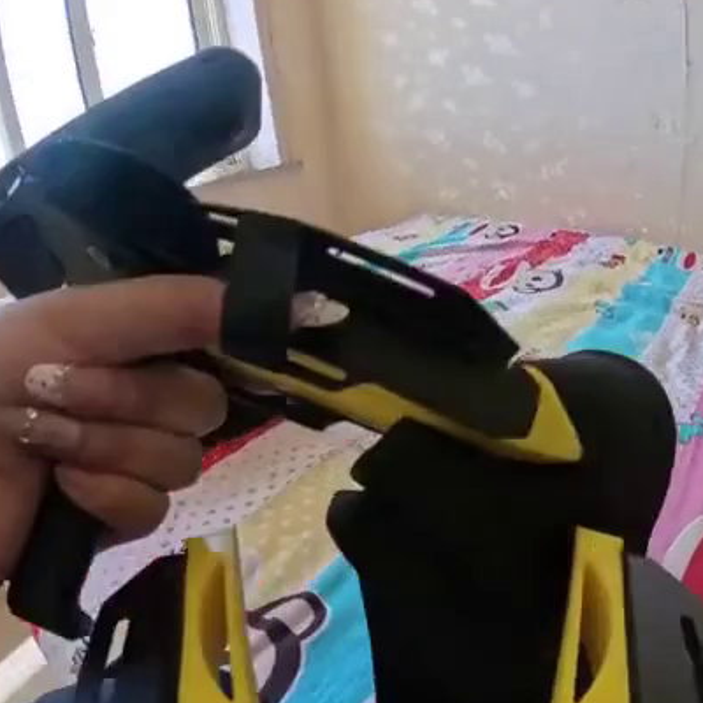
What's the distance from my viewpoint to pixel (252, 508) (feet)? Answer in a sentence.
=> The depth is 1.5 feet.
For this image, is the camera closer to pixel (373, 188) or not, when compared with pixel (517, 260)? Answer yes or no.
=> no
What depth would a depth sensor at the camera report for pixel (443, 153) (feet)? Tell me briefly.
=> Roughly 5.6 feet.
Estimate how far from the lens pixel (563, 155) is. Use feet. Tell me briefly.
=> About 4.6 feet.
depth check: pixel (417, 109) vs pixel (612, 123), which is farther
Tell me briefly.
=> Farther: pixel (417, 109)
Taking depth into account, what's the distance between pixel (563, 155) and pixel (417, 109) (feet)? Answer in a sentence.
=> That's roughly 1.8 feet.
